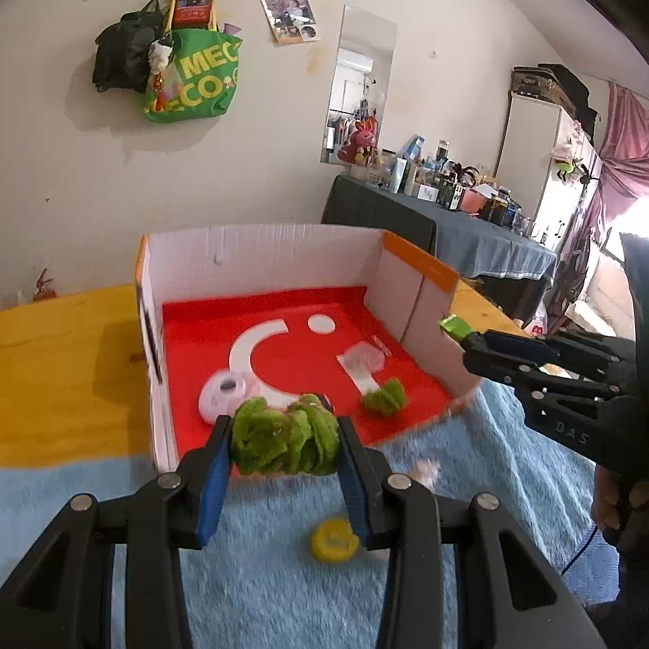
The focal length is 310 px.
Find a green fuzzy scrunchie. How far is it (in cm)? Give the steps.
Location: (286, 442)
Edges: (232, 434), (339, 435)
Size in pixels = √((339 − 232)² + (435 − 434)²) = 107 px
Physical size ≈ 3.9 cm
Depth = focal length × physical size ÷ size in pixels = 310 × 3.9 ÷ 107 = 11.3 cm
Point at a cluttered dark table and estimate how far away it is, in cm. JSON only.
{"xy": [483, 235], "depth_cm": 93.0}
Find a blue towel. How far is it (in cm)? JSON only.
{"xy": [263, 574], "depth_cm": 15.4}
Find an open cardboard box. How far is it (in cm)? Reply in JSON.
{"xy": [263, 260], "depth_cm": 33.0}
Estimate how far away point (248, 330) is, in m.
0.341
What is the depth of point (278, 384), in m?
0.284
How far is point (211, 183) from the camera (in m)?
1.120
